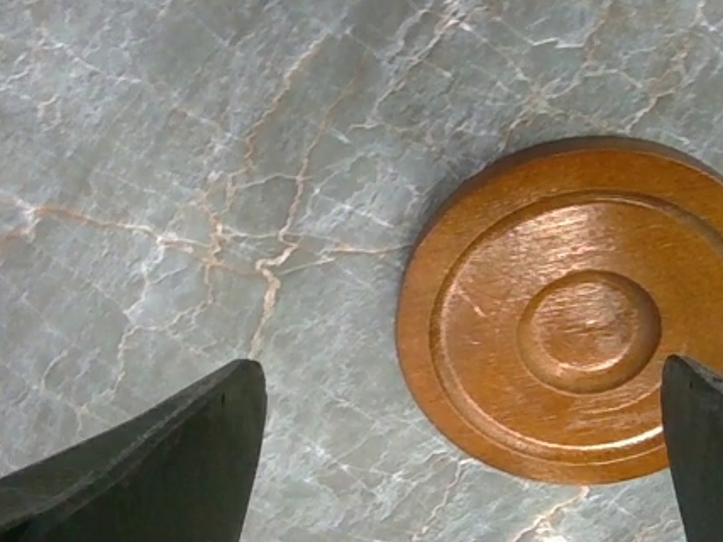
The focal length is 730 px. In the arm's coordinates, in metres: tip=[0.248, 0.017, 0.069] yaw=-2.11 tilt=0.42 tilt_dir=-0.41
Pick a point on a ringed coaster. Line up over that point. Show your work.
Ringed coaster: at (593, 266)
Going straight down, the gripper lands at: (471, 265)
Gap right in the picture ≈ 0.032 m
Gap up in the picture ≈ -0.001 m
Picture right, in the arm's axes = (cos(yaw), sin(yaw)) = (cos(-2.11), sin(-2.11)) = (-0.513, -0.858)
Picture up, in the arm's axes = (-sin(yaw), cos(yaw)) = (0.858, -0.513)
Move = gap right * picture right + gap up * picture up = 0.032 * (-0.513, -0.858) + (-0.001) * (0.858, -0.513) = (-0.017, -0.027) m
Goal = tip + move = (0.248, 0.017) + (-0.017, -0.027) = (0.231, -0.010) m
Distance to move = sqrt((-0.017)^2 + (-0.027)^2) = 0.032 m
Already lined up (within 0.02 m)? 0.032 >= 0.02, so no
